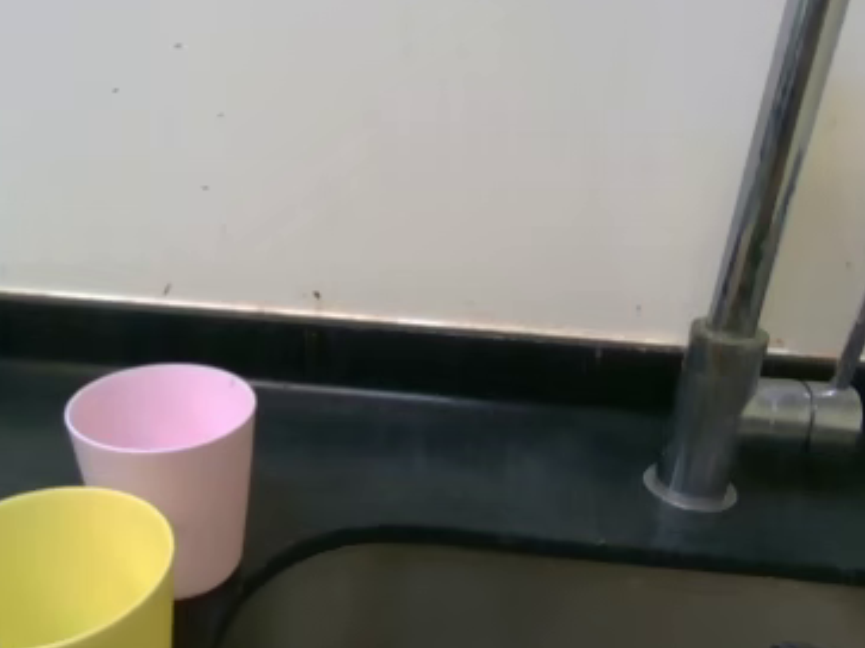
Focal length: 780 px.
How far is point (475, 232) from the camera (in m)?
0.48
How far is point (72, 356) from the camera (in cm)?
51.7
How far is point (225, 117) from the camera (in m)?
0.46
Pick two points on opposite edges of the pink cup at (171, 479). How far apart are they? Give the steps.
Real span ≈ 6.6 cm
Edges: (81, 472), (248, 486)
Span in pixels = sqrt((248 - 81)^2 + (486 - 472)^2) = 168 px
